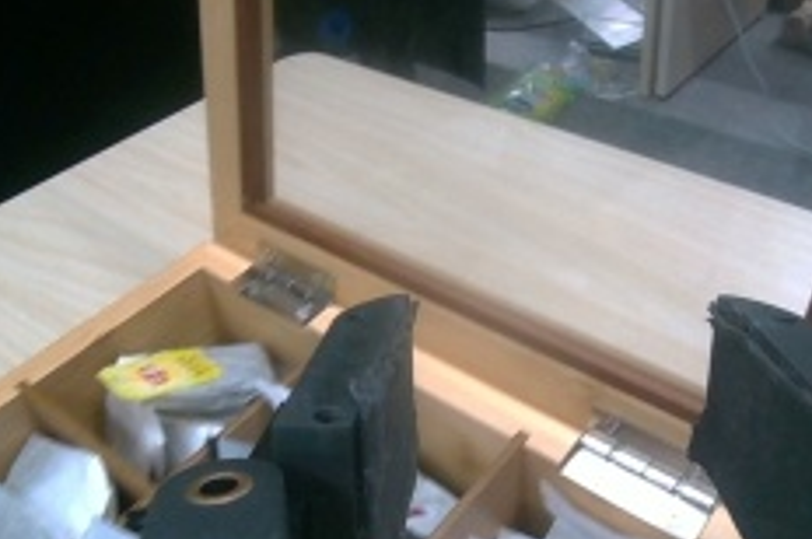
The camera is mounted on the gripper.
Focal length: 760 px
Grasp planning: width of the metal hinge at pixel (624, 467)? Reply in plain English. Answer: The metal hinge at pixel (624, 467) is approximately 2.0 cm in width.
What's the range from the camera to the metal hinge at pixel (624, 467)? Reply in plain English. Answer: The camera sees the metal hinge at pixel (624, 467) at a depth of 19.8 cm.
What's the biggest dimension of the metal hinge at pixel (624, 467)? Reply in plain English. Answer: In real life, the metal hinge at pixel (624, 467) is about 3.8 cm long.
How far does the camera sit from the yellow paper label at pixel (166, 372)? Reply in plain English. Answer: The yellow paper label at pixel (166, 372) is at a depth of 24.1 cm.
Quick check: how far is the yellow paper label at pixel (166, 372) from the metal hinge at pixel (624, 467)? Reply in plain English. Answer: The real-world distance between the yellow paper label at pixel (166, 372) and the metal hinge at pixel (624, 467) is approximately 14.6 cm.
